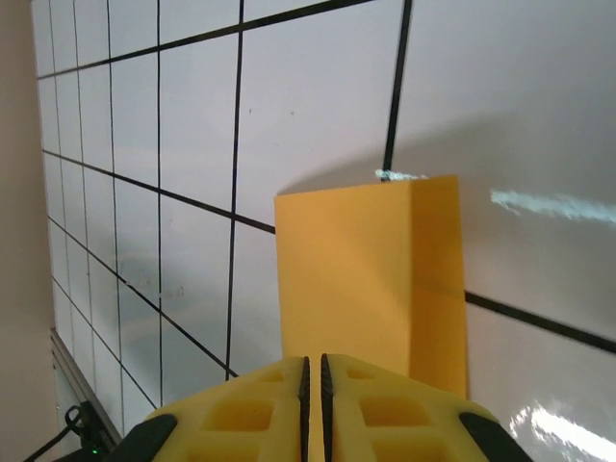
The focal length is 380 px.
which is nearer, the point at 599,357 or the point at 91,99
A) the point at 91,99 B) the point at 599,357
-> B
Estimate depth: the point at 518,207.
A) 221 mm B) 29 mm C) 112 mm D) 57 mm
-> C
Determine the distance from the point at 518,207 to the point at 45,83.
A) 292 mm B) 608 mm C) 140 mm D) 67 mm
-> B
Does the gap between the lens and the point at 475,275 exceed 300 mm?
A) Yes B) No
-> B
